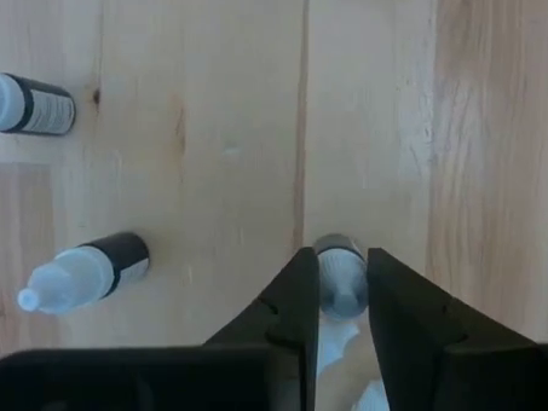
How far does the small white-capped bottle seen at (93, 267) extend at its longest?

0.043m.

What would you say the width of the small white-capped bottle seen at (93, 267) is?

0.017m.

How far away does the small white-capped bottle seen at (93, 267) sit from the point where this was shot?

0.115m.

